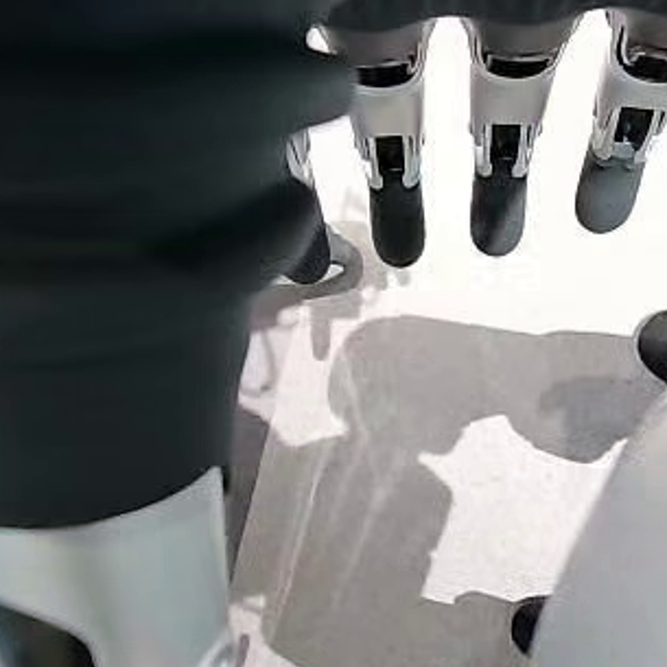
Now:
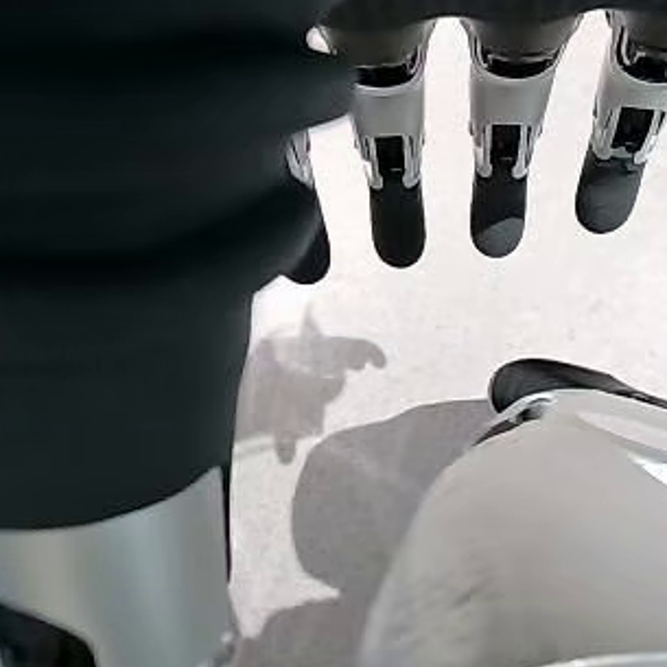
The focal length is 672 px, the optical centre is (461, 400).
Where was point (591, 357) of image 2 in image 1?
out of view
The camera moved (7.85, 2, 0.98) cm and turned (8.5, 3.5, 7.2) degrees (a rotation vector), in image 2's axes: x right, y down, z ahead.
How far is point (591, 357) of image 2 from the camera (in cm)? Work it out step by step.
In image 1: out of view, so can't triangulate
Estimated depth: about 59.4 cm
